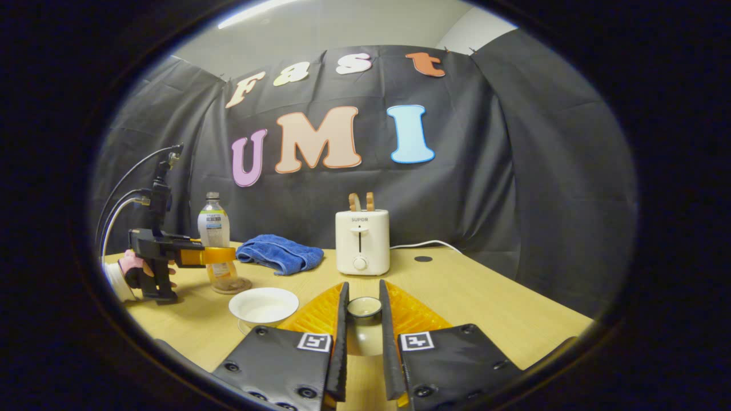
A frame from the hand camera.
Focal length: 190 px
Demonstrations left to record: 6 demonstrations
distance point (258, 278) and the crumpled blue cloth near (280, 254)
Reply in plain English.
It's about 0.11m.
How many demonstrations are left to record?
There are 6 demonstrations left to record.
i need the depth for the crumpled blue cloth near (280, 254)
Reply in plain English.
I'd estimate 0.47m.
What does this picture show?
A gripper holds a small round container over a wooden table, with household items and a second gripper nearby.
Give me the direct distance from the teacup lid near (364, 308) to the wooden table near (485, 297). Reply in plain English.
Just about 0.29m.
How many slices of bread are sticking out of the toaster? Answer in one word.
Two
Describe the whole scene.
A wooden table stands in front of black curtains decorated with large colorful letters. On it are a white appliance, a blue cloth, a plastic bottle and a white dish. A gripper with orange and black fingers reaches in from the bottom, and a hand holds another device on the left.
